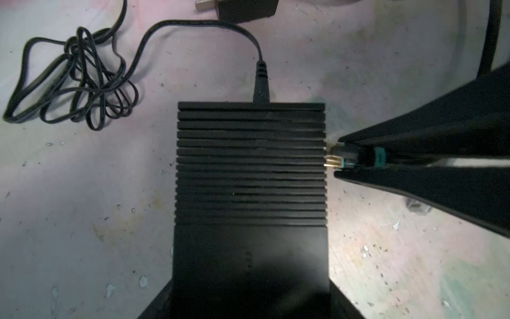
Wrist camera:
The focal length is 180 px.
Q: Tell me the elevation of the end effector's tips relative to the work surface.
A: 0.04 m.
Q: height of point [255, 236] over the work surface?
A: 0.06 m.
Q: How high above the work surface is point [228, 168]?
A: 0.06 m.
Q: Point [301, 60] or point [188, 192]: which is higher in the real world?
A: Point [188, 192].
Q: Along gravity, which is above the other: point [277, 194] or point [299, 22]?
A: Point [277, 194].
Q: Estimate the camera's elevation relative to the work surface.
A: 0.14 m.
